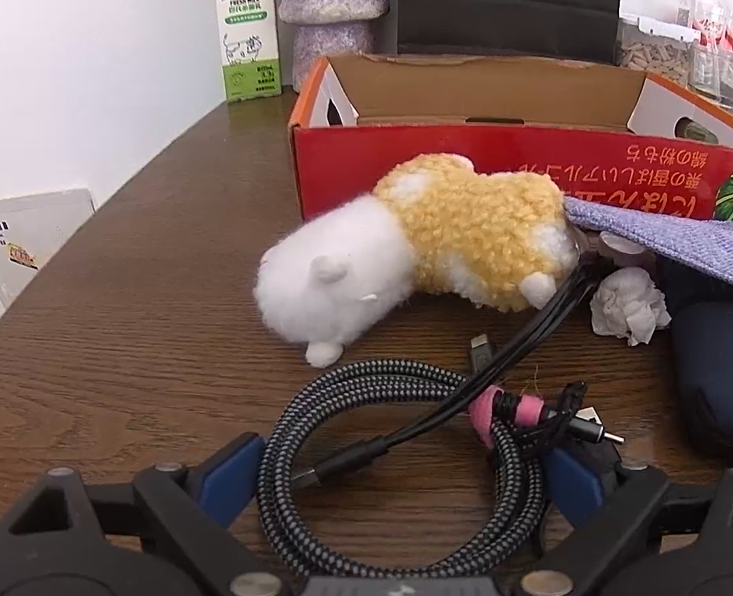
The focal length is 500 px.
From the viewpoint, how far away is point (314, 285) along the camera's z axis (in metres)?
0.184

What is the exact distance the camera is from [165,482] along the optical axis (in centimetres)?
8.8

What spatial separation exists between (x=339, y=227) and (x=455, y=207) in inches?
1.83

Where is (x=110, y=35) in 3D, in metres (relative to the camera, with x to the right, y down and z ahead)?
(-0.407, -0.412, 0.626)

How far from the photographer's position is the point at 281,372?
20.3cm

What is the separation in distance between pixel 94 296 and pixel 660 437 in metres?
0.292

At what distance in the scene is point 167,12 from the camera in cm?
60.2

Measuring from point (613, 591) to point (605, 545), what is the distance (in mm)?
13

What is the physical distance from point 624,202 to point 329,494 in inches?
8.86

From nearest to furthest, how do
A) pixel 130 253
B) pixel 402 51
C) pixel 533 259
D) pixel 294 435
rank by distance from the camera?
1. pixel 294 435
2. pixel 533 259
3. pixel 130 253
4. pixel 402 51

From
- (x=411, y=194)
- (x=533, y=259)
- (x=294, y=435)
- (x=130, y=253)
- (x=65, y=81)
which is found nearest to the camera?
(x=294, y=435)

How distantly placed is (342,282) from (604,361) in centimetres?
11.6

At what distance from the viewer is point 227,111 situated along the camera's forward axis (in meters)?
0.543

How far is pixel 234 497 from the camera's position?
0.120 m

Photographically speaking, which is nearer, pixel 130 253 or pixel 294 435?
pixel 294 435

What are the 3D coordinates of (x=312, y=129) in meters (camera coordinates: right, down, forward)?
(-0.027, -0.083, 0.233)

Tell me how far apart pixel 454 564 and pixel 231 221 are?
25.8cm

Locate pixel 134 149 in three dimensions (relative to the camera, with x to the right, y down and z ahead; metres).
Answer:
(-0.392, -0.249, 0.746)

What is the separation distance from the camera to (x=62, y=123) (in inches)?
28.48

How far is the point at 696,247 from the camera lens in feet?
0.579

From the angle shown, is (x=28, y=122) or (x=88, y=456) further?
(x=28, y=122)

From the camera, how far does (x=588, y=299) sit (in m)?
0.227
